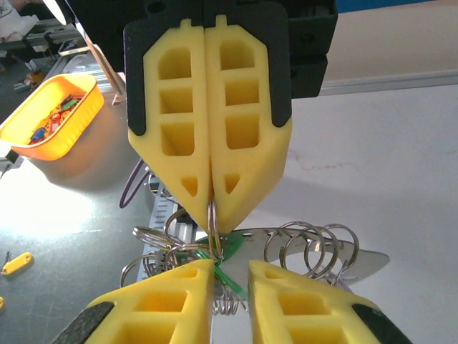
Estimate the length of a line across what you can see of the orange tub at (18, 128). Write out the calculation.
True size: about 24.5 cm
Opposite edges: (19, 154), (93, 77)
Size in the image = sqrt((93 - 19)^2 + (154 - 77)^2) = 107 px
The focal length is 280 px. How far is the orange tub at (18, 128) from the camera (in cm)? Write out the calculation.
Depth = focal length * true size / size in the image = 280 * 24.5 / 107 = 64.1 cm
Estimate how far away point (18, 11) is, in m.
1.020
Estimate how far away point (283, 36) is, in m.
0.087
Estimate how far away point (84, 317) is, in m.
0.059
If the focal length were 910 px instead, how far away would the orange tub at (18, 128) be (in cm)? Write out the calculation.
Depth = focal length * true size / size in the image = 910 * 24.5 / 107 = 208.4 cm
